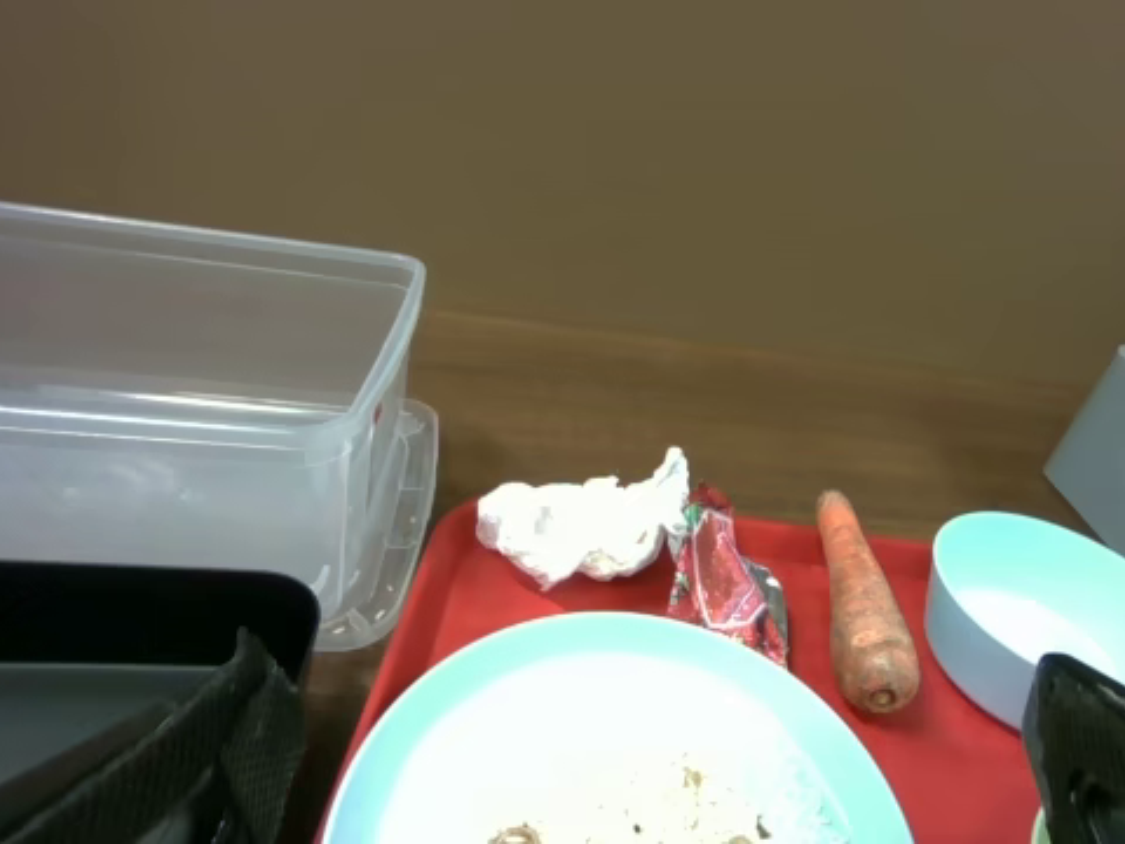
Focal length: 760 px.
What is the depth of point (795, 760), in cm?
28.3
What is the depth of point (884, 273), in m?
0.632
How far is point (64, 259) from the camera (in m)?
0.379
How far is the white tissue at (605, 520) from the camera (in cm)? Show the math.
Physical size ≈ 9.3 cm
Opposite edges: (489, 545), (686, 503)
Size in pixels = √((686 - 489)² + (545 - 503)²) = 201 px
Distance = focal length · physical size / size in pixels = 760 · 9.3 / 201 = 35.2 cm
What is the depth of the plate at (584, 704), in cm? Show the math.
Physical size ≈ 16.9 cm
Opposite edges: (376, 727), (847, 727)
Size in pixels = 847 - 376 = 471 px
Distance = focal length · physical size / size in pixels = 760 · 16.9 / 471 = 27.3 cm
